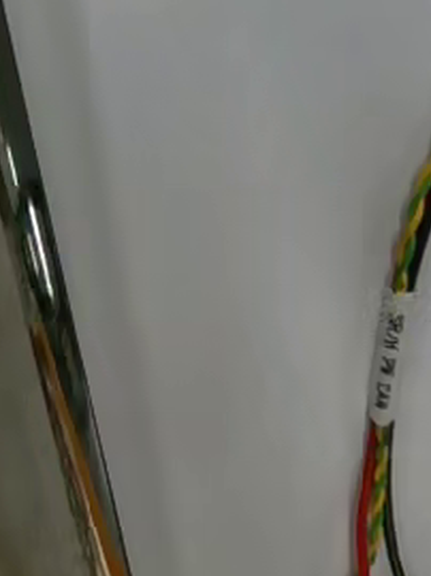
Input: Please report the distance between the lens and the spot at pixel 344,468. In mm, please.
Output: 144 millimeters
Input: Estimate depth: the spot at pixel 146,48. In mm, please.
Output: 123 millimeters
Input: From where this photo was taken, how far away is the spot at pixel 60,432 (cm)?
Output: 14.1 centimeters
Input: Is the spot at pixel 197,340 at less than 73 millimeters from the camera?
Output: no
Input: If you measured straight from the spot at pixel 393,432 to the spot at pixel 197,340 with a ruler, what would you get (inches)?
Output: 1.4 inches
